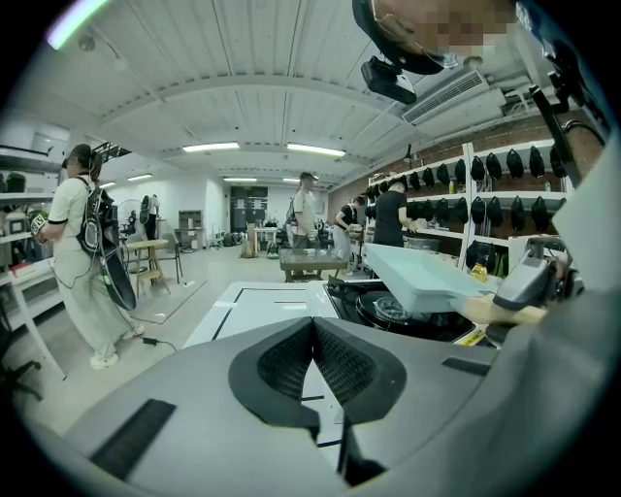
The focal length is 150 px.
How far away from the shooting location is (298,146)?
2.756m

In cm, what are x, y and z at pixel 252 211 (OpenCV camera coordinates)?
(-224.7, -136.7, 528.4)

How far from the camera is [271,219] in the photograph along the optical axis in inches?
210.78

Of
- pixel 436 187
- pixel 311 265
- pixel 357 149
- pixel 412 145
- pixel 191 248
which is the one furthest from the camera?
pixel 191 248

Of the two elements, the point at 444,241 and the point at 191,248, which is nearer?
the point at 444,241

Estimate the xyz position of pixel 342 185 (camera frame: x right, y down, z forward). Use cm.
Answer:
(111.8, -228.1, 518.6)

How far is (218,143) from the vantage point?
7.661ft

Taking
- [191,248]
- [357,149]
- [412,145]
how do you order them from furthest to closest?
[191,248]
[357,149]
[412,145]

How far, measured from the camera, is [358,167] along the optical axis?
4.485 m

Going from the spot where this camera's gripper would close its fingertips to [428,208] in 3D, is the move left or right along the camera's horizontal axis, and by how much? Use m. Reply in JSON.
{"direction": "right", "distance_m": 1.542}

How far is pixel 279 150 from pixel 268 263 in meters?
2.952

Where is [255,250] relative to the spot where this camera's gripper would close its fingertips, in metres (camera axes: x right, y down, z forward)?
(-1.622, 0.058, 3.955)

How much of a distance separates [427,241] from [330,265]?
5.345 feet

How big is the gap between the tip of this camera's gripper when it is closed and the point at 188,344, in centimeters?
29.3

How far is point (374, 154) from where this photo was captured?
11.863 ft

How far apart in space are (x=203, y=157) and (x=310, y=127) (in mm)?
3401

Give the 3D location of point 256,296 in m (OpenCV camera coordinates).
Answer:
(-0.167, 0.150, 0.417)

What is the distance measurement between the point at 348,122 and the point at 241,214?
4.622 metres

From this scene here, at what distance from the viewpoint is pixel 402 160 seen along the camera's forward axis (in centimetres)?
286.4

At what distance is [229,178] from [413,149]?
5865 millimetres

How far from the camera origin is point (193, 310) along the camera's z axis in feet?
4.882

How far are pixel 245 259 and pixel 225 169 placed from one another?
366.1 cm

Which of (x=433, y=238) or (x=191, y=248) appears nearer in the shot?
(x=433, y=238)

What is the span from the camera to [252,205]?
524.9 cm

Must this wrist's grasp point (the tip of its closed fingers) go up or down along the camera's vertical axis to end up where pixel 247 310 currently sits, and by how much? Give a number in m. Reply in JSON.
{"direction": "down", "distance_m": 0.110}

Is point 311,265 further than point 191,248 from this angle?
No

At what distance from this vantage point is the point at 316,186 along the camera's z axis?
5.351 metres
